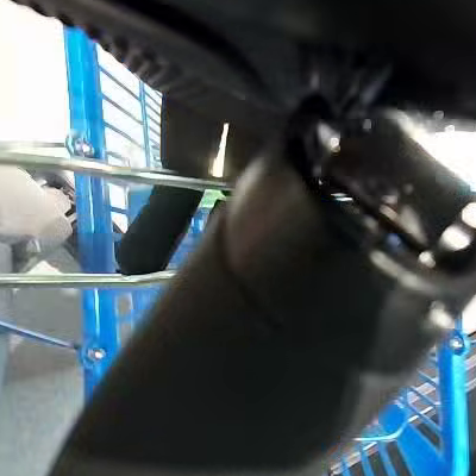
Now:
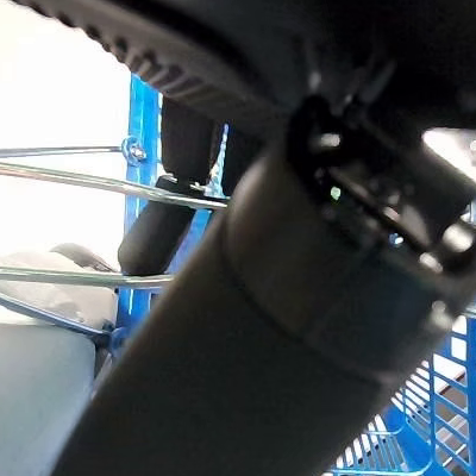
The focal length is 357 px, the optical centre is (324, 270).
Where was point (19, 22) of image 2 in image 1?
out of view
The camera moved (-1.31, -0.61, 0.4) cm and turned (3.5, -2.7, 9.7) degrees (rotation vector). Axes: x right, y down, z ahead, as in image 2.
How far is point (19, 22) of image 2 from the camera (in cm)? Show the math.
Match in image 1: out of view, so can't triangulate
Depth by eye ≈ 41.9 cm
